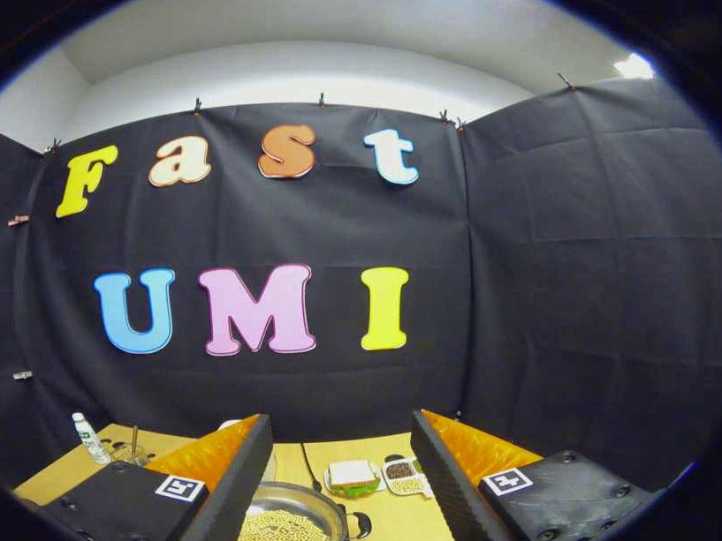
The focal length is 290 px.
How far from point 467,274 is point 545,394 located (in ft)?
1.881

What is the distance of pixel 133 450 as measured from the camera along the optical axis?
395mm

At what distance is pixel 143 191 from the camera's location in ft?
2.449

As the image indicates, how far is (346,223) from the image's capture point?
2.983 feet

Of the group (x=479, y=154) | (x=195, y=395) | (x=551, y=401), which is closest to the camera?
(x=551, y=401)

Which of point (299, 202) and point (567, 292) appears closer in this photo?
point (567, 292)

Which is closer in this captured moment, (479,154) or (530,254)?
(530,254)

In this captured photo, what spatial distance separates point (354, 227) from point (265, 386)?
2.179 feet

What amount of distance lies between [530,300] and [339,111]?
3.280 feet

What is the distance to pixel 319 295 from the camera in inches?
34.68

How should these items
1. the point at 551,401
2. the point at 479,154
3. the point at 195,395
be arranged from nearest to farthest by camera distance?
the point at 551,401 < the point at 195,395 < the point at 479,154

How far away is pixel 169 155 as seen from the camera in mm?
773

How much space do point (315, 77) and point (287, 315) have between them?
1108 millimetres

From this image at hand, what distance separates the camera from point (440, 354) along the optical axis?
3.246ft

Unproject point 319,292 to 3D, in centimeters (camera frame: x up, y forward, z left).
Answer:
(-7.8, 88.1, 12.9)

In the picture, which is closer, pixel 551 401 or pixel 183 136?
pixel 551 401

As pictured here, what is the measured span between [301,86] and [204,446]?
1267mm

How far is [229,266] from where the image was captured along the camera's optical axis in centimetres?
81.9

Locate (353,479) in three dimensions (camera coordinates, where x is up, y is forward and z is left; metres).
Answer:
(-0.527, 0.475, 0.003)

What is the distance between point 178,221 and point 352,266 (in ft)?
1.976

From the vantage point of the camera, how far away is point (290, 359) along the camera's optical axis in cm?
85.7

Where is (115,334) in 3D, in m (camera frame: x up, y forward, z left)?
(-0.233, 0.695, 0.852)

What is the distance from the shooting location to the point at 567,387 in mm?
629
